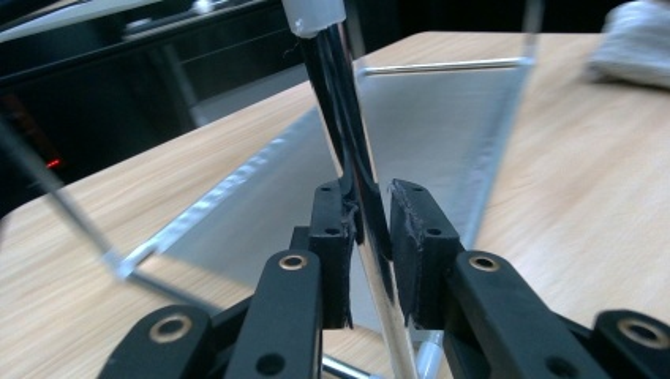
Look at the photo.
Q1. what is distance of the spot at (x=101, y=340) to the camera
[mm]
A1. 240 millimetres

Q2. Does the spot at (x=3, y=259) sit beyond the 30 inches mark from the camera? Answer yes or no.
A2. no

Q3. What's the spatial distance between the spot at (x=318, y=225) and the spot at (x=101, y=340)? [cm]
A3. 24.6 centimetres

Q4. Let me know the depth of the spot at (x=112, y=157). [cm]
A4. 156.4 centimetres

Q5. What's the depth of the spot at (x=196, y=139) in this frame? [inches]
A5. 20.8 inches

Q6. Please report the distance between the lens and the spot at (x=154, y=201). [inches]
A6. 15.4 inches

